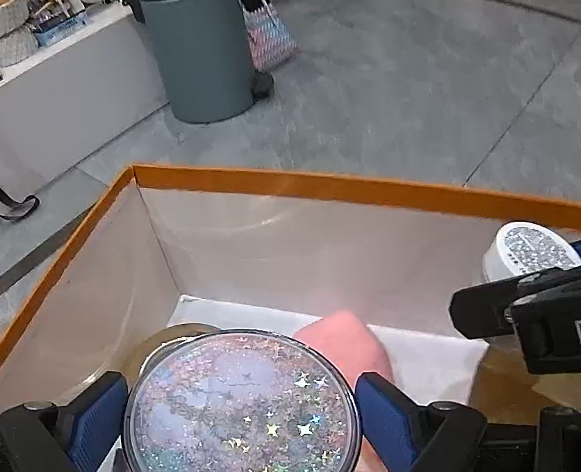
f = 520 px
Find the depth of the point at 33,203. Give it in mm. 1161 millimetres from the camera.
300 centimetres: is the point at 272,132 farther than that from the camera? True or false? False.
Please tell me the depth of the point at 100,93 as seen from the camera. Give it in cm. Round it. 124 centimetres.
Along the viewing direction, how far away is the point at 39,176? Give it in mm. Depth: 1196 millimetres.
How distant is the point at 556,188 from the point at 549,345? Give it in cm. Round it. About 101 centimetres, straight-line.
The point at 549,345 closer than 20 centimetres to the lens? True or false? True.
